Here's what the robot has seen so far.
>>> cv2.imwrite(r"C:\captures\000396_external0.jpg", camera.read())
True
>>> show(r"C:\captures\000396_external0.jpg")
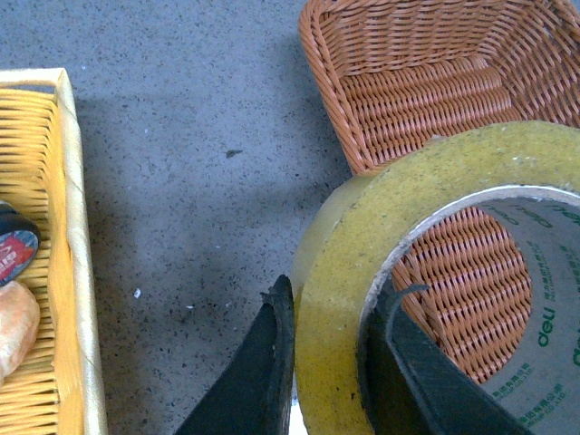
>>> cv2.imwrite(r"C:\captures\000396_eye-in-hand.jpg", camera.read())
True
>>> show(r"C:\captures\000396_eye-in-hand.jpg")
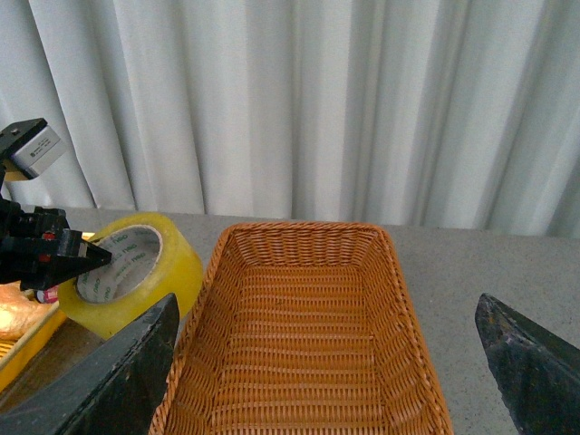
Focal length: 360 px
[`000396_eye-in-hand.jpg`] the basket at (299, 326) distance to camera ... 449 millimeters
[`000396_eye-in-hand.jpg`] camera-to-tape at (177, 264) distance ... 307 millimeters
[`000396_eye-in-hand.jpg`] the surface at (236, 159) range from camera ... 644 millimeters
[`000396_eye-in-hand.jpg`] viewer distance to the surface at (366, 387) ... 377 millimeters
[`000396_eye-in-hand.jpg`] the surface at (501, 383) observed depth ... 90 millimeters
